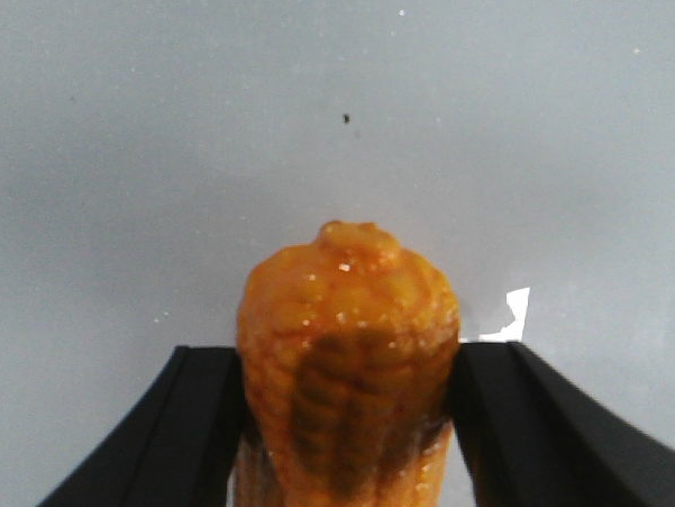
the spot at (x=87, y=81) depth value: 12.8 cm
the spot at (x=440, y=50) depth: 12.3 cm
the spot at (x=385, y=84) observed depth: 12.5 cm
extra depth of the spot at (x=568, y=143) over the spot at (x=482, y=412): 3.2 cm
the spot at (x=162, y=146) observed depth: 13.1 cm
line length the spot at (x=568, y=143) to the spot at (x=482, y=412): 6.7 cm
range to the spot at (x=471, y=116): 12.6 cm
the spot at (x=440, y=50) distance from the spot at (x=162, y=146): 6.8 cm
